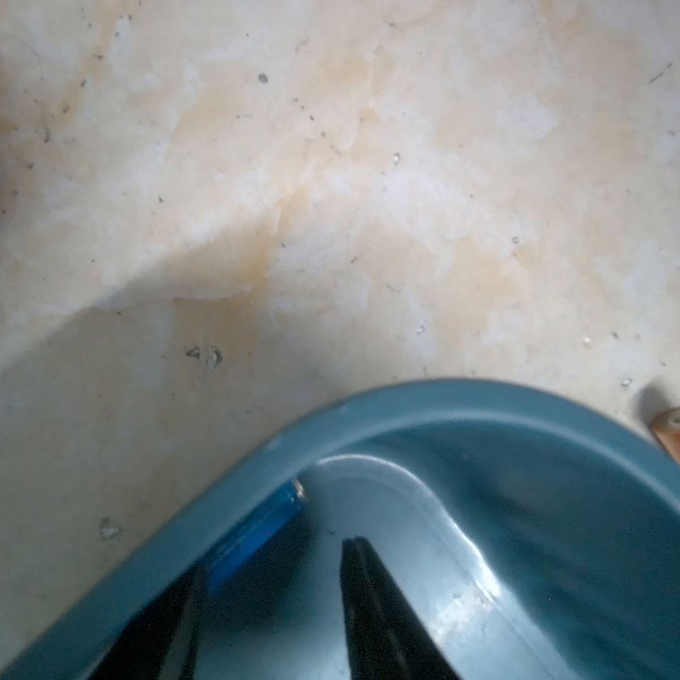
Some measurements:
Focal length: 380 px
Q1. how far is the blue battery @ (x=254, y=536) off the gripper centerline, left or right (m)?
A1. 0.008 metres to the left

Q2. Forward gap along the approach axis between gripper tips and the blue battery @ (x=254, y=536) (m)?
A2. 0.008 metres

